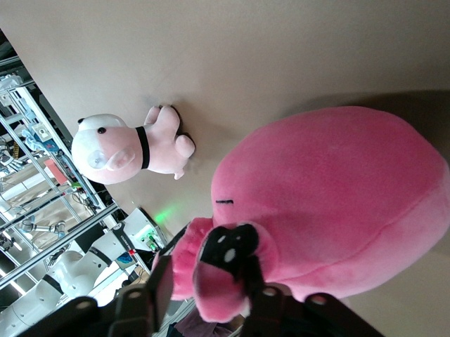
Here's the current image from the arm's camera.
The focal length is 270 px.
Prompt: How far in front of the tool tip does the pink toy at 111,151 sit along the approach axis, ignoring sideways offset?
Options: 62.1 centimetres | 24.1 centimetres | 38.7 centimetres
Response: 24.1 centimetres

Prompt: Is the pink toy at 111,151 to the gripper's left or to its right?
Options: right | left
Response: left

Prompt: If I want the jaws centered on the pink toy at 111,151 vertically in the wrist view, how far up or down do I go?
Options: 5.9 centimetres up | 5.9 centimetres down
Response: 5.9 centimetres up

